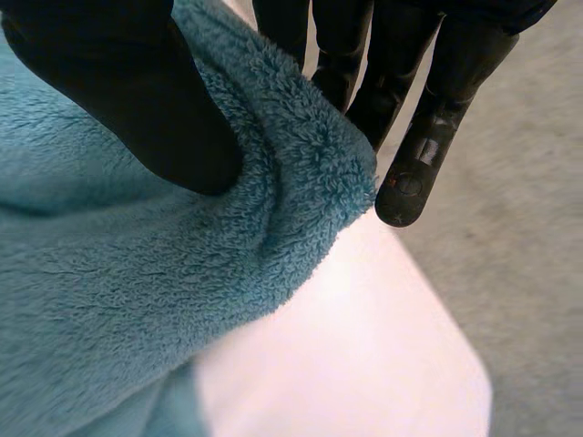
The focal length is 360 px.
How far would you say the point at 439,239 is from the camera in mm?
620

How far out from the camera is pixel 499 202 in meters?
0.56

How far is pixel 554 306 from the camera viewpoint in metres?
0.55

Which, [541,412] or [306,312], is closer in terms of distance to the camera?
[306,312]

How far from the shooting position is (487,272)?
59.0 centimetres

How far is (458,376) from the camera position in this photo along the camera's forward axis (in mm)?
553

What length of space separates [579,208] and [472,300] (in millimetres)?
215

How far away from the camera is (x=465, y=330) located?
63.5 cm

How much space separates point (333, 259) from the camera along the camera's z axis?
1.610 ft

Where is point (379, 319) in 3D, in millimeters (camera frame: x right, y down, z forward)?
(126, 143, 494)

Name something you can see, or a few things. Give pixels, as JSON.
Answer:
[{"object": "towel", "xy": [138, 291]}]

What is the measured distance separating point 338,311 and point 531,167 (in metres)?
0.36

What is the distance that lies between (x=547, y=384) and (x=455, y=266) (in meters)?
0.24

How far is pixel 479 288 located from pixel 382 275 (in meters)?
0.19

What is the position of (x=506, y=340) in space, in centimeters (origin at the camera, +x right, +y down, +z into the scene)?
(36.8, 21.2, 60.2)

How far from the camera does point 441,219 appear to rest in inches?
24.02
